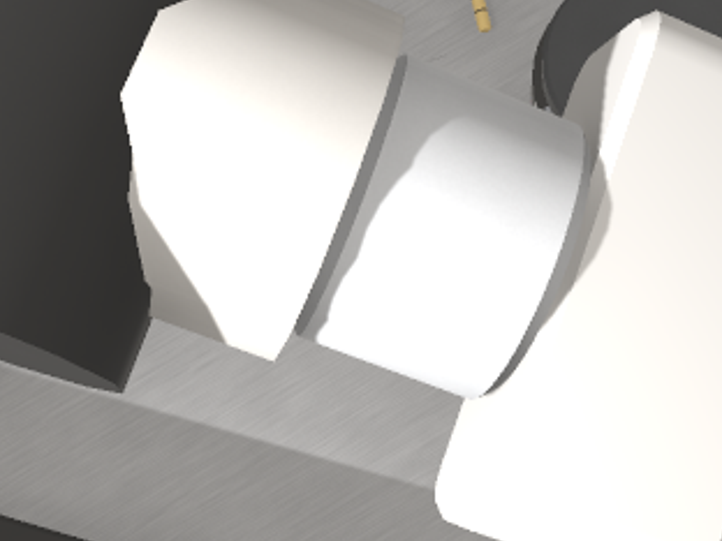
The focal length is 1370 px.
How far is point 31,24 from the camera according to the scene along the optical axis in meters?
0.220

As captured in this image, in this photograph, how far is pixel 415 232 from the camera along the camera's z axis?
0.794 ft

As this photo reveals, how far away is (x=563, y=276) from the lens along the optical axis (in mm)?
248

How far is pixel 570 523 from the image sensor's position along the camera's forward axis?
0.246m

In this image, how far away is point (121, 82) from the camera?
230mm

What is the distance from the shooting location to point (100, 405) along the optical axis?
24.90 inches

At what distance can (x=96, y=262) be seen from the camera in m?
0.230

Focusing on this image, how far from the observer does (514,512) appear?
24.6cm

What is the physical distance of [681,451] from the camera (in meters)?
0.250
